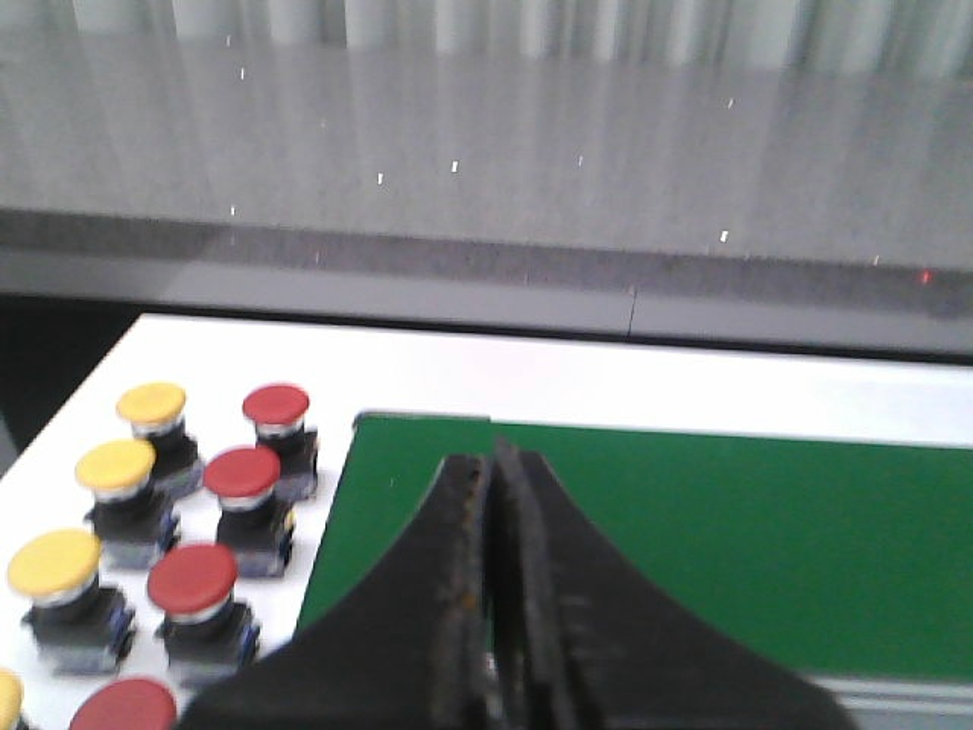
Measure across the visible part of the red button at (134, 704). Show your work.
True span ≈ 3.4 cm
Opposite edges: (84, 704), (174, 704)
Span in the image = 174 − 84 = 90 px
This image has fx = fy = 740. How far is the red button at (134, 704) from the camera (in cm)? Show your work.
Distance from the camera = focal length × true span / span in the image = 740 × 3.4 / 90 = 28.0 cm
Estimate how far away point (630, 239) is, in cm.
57.9
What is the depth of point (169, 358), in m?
0.586
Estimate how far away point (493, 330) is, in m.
0.633
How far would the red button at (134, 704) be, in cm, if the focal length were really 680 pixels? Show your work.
Distance from the camera = focal length × true span / span in the image = 680 × 3.4 / 90 = 25.7 cm
